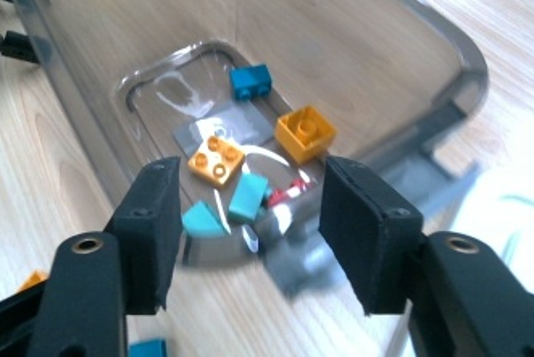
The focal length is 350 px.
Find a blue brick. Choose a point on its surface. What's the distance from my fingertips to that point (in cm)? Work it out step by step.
Where the fingertips would meet: at (251, 183), depth: about 11.2 cm
Blue brick: at (250, 188), depth: about 24.2 cm
Forward = object depth - fingertip depth = 24.2 - 11.2 = 13.0 cm
Right of the fingertips: about 1.0 cm
Down from the fingertips: about 1.1 cm
Straight-line distance = sqrt(forward^2 + right^2 + down^2) = sqrt(13.0^2 + 1.0^2 + 1.1^2) = 13.1 cm
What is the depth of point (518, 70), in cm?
30.0
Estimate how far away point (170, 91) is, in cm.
30.9
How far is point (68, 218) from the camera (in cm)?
25.9
